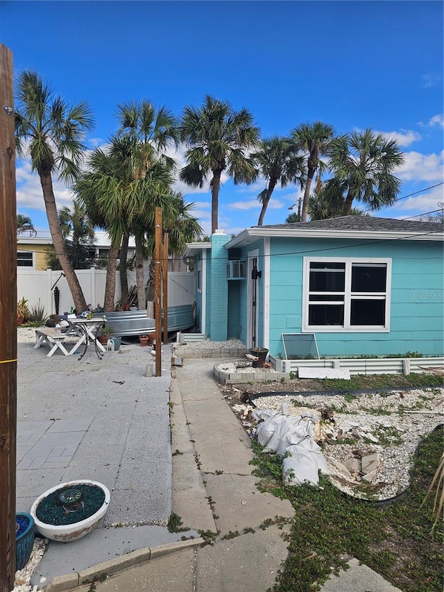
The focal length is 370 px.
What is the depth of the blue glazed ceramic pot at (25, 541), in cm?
221.5
